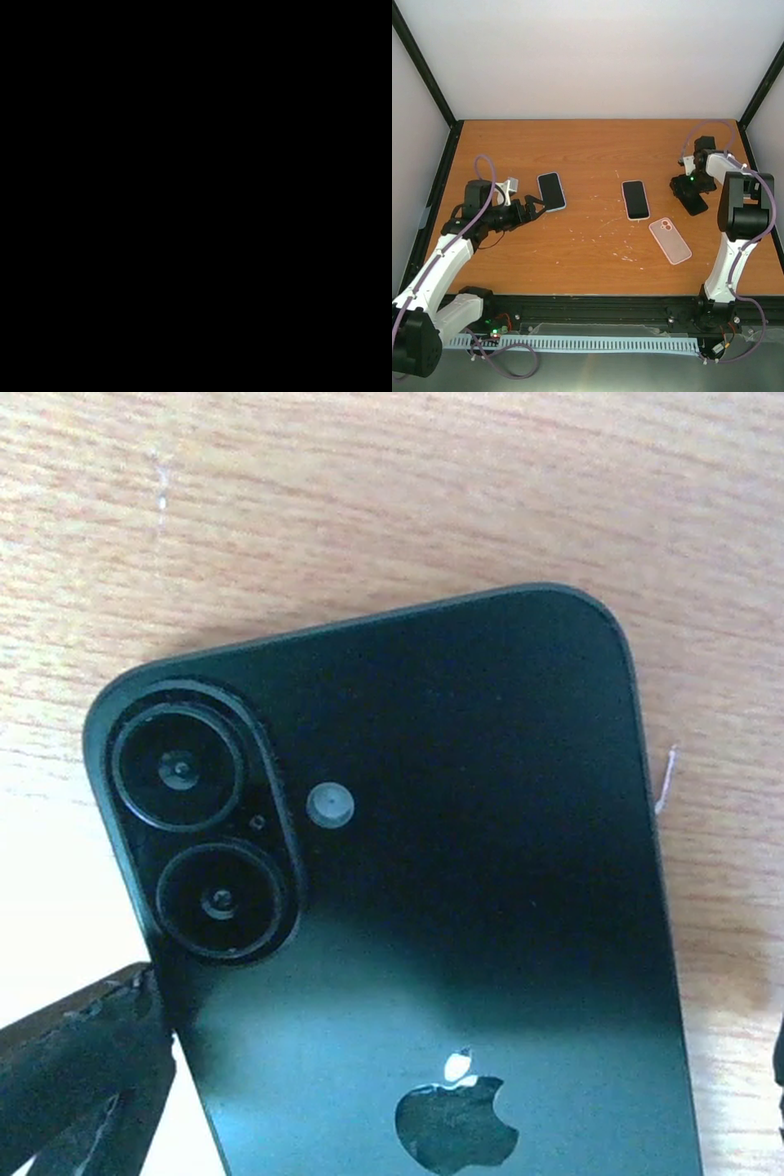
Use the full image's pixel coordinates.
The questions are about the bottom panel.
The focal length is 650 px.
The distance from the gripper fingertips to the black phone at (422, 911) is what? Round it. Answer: 2 centimetres.
